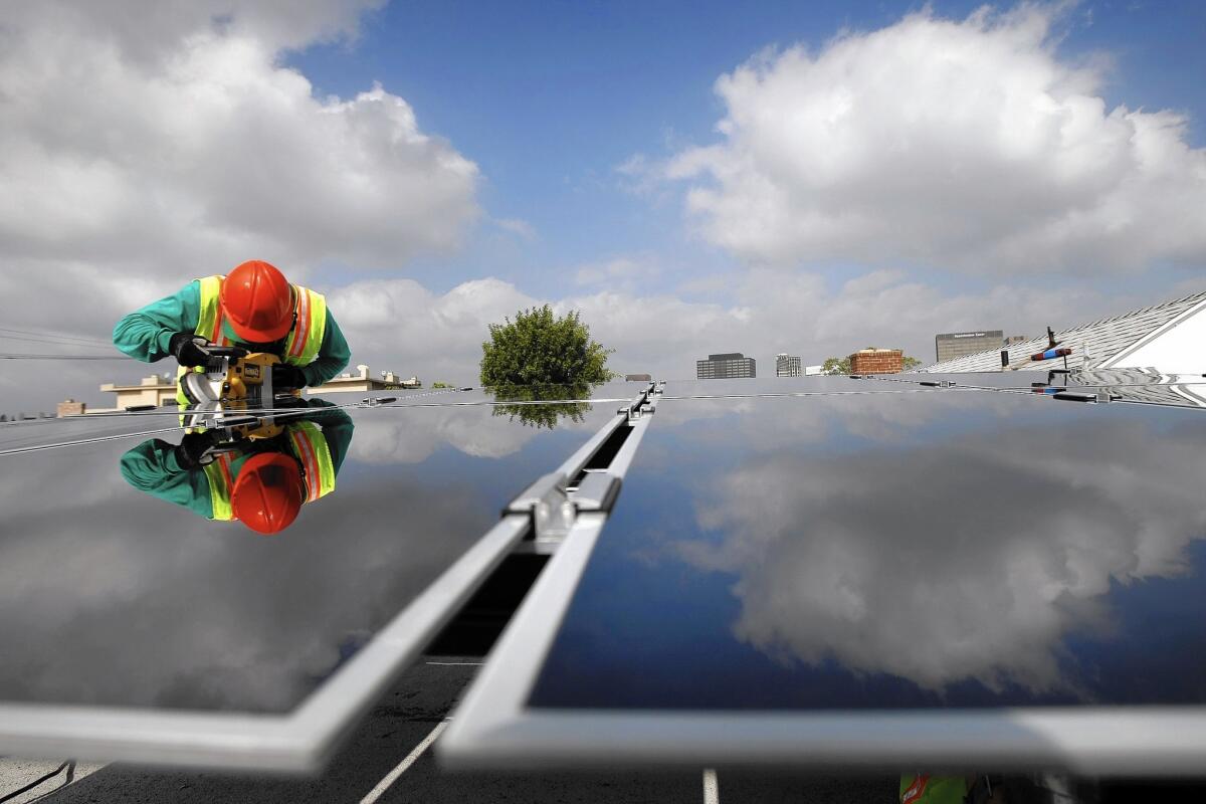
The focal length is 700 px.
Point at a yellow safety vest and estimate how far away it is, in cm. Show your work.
Location: (293, 342)
Edge pixels: (193, 330), (326, 322)
Size in pixels = sqrt((326 - 193)**2 + (330 - 322)**2) = 133 px
Real size ~ 46.3 cm
Distance = focal length * real size / size in pixels = 700 * 46.3 / 133 = 243.7 cm
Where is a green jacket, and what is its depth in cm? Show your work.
Location: (186, 316)
Edge pixels: (119, 321), (350, 355)
Size in pixels = sqrt((350 - 119)**2 + (355 - 321)**2) = 233 px
Real size ~ 74.2 cm
Distance = focal length * real size / size in pixels = 700 * 74.2 / 233 = 222.9 cm
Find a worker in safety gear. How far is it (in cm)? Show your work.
Location: (241, 325)
Edge pixels: (121, 320), (343, 334)
Size in pixels = sqrt((343 - 121)**2 + (334 - 320)**2) = 222 px
Real size ~ 72.2 cm
Distance = focal length * real size / size in pixels = 700 * 72.2 / 222 = 227.7 cm
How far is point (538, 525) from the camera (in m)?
0.79
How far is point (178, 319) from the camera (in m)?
2.24
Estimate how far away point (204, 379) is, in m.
2.20
